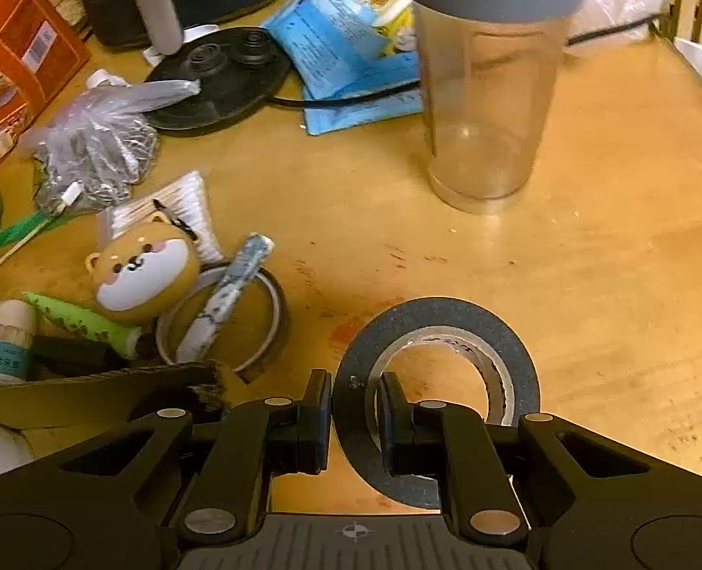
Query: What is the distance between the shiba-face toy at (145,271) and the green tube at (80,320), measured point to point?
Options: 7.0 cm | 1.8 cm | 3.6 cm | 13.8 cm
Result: 7.0 cm
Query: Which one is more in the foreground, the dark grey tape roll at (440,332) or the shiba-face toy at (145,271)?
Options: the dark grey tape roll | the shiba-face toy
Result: the dark grey tape roll
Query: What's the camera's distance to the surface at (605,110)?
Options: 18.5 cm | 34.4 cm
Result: 34.4 cm
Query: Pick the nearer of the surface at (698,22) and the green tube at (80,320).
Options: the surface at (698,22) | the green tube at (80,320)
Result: the green tube at (80,320)
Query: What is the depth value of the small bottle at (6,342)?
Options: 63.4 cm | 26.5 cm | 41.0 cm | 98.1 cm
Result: 26.5 cm
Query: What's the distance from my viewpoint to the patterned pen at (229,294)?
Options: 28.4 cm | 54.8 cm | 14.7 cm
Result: 28.4 cm
